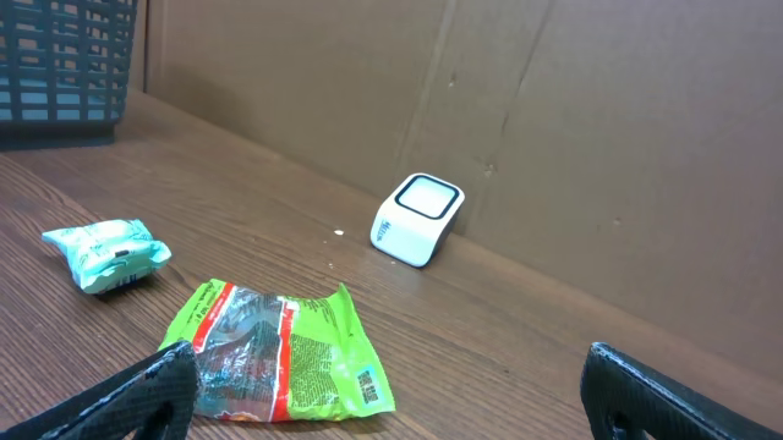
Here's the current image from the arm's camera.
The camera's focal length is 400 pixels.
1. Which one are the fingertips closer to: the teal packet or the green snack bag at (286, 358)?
green snack bag
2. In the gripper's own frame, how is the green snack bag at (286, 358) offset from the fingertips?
left by 0.075 m, down by 0.143 m, forward by 0.149 m
